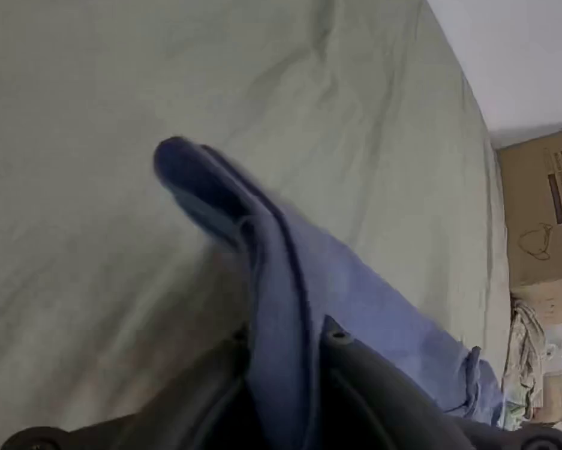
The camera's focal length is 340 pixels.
How far is point x=0, y=108 located from point x=351, y=81? Report lengths in inches. Tell me briefly. Roughly 11.1 inches in a straight line.
Camera-to-point x=159, y=92 range? Report lengths in inches. Tell me briefly. 5.9 inches from the camera.
I'm checking: point x=332, y=10 further than 6 inches from the camera? Yes or no? Yes
what depth is point x=0, y=108 at
Report lengths in inches. Tell me briefly. Roughly 3.8 inches from the viewpoint.
